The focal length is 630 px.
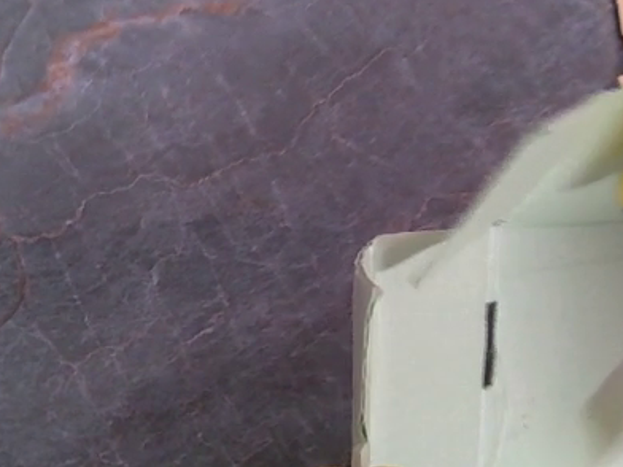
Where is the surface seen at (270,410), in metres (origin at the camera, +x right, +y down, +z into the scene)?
(-0.011, 0.048, 0.169)

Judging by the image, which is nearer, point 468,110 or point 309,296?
point 309,296

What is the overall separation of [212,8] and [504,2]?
156 millimetres

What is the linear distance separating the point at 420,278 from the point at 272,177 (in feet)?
0.273

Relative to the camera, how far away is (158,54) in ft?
0.638

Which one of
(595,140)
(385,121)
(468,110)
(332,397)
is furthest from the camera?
(468,110)

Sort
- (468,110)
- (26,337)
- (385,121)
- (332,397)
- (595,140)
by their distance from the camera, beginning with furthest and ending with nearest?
(468,110), (385,121), (332,397), (26,337), (595,140)

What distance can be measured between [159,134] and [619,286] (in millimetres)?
137

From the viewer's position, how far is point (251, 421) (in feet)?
0.543

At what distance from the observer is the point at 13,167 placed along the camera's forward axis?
0.530ft

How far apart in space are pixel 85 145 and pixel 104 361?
0.059 m

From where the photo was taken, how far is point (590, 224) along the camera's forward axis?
15.8 cm

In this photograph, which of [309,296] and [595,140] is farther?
[309,296]

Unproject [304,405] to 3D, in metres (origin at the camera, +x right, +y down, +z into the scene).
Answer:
(-0.002, 0.049, 0.174)

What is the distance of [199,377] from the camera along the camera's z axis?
16.4cm

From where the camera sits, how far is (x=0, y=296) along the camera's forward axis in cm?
14.9

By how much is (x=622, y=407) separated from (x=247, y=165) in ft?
0.436

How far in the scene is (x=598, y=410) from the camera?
0.549 ft

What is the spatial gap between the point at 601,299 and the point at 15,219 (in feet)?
0.500

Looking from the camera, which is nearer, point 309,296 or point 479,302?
point 479,302

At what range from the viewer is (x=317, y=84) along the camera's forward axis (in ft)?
0.725

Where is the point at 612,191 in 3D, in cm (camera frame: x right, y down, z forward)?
(7.3, -1.0, 14.7)

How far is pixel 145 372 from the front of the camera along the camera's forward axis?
6.20 inches
